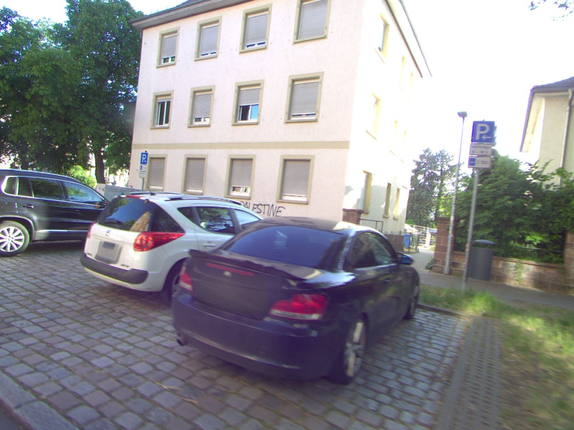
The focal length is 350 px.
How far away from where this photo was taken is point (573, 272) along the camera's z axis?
29.7 ft

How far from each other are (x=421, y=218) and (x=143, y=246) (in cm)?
5835

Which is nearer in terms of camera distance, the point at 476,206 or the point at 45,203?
the point at 45,203

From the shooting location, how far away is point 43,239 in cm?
741

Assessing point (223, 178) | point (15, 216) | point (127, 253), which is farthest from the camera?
point (223, 178)

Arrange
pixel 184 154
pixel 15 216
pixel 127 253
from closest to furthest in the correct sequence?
pixel 127 253 < pixel 15 216 < pixel 184 154

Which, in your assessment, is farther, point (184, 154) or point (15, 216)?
point (184, 154)

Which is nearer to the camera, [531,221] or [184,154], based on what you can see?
[531,221]

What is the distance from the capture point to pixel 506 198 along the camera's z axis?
9.43 meters

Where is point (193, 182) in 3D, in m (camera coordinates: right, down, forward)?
(-4.37, -1.46, 16.67)

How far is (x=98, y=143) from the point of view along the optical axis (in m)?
18.7

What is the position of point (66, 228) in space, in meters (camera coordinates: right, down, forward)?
(-4.82, 0.30, 7.81)

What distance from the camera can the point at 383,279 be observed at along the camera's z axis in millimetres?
3681

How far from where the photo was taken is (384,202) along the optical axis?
54.2ft

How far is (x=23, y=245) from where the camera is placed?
7.13 m

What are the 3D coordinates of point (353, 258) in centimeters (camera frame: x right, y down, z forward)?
(65, 41, 343)

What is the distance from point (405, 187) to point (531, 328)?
1503cm

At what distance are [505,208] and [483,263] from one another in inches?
145

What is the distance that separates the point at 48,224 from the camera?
7.46 metres

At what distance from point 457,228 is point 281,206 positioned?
20.7 feet

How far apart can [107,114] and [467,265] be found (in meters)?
18.9

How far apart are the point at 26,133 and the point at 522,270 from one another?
2067 centimetres

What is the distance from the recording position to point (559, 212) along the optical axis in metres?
9.34
